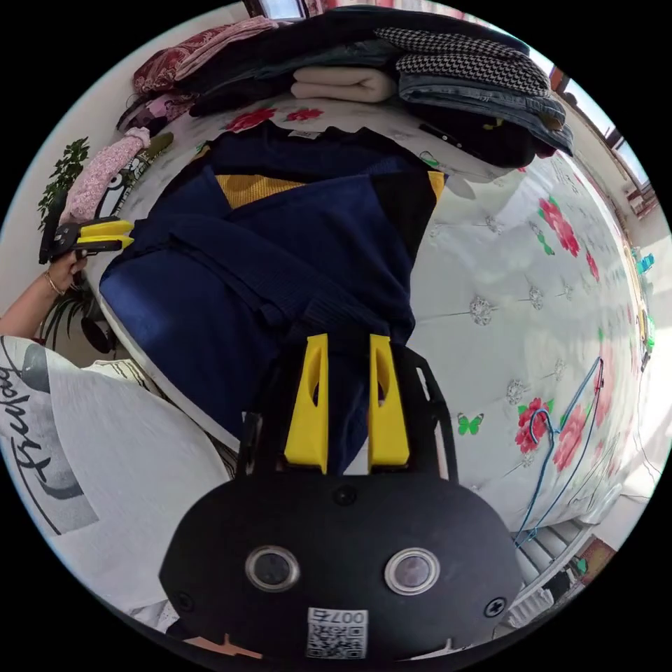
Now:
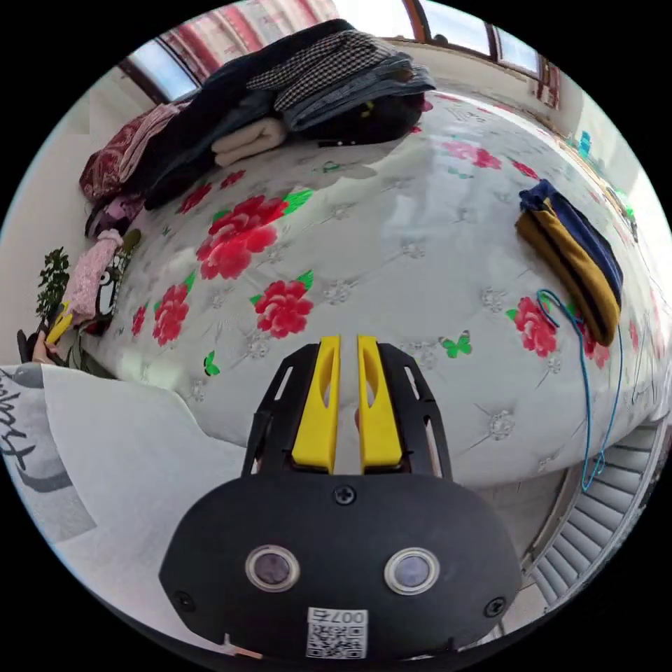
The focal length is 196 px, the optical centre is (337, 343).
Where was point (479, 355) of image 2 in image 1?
[481, 438]
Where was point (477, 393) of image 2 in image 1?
[464, 467]
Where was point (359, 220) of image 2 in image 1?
[440, 245]
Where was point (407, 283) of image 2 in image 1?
[459, 346]
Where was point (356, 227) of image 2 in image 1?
[434, 252]
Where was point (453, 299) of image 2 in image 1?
[488, 381]
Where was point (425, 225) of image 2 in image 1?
[498, 289]
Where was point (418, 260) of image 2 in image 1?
[478, 325]
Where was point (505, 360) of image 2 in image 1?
[496, 448]
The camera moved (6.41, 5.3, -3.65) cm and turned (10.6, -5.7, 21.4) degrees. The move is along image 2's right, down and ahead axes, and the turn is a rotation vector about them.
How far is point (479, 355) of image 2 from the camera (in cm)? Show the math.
Match in image 1: (481, 438)
Lens distortion: too large to triangulate
Depth ≈ 17.4 cm
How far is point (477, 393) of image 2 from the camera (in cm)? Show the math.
Match in image 1: (464, 467)
Lens distortion: too large to triangulate
Depth ≈ 16.6 cm
